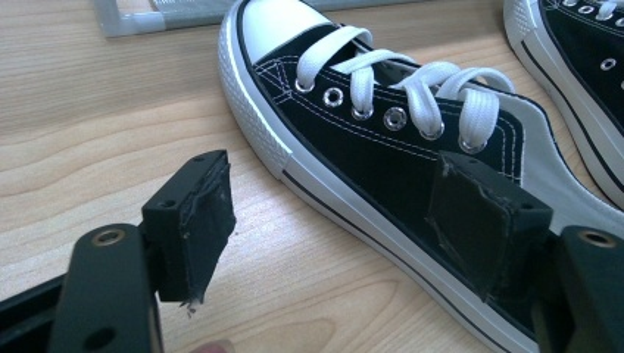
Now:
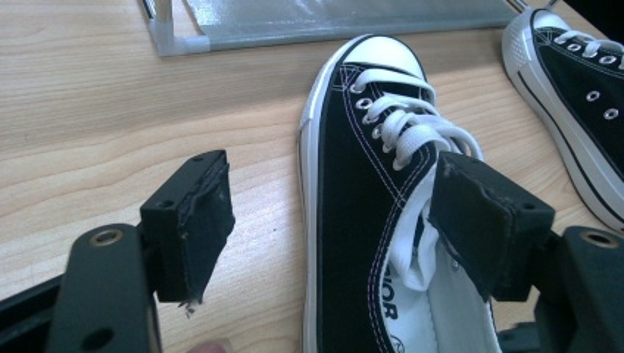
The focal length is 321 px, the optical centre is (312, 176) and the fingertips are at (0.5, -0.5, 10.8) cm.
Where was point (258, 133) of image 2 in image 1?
[219, 121]
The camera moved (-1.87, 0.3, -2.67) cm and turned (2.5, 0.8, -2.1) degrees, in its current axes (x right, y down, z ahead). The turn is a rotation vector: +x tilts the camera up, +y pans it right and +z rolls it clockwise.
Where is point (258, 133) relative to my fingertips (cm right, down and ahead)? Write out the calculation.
In image 1: (219, 121)
Lens distortion: small
Corrected for the turn = (219, 121) rotated by (-2.5, -0.8, 2.1) degrees = (217, 132)
Parallax in x = 217 - 258 = -41 px
Pixels from centre = 217 - 312 = -95 px
Depth = (focal length * move right - pixels from centre * move ahead) / parallax = (321 * (-1.87) - (-95) * (-2.67)) / (-41) = (-600.27 - 253.65) / (-41) = -853.92 / (-41) = 20.8 cm
Right of the camera = (x - centre x) * depth / focal length = (258 - 312) * 20.8 / 321 = -3.5 cm
Down from the camera = (y - centre y) * depth / focal length = (133 - 176) * 20.8 / 321 = -2.8 cm
Offset = (right, down, depth) - fingertips = (-3.5, -2.8, 20.8) - (0.5, -0.5, 10.8) = (-4.0, -2.3, 10.0) cm
Between the fingers? no
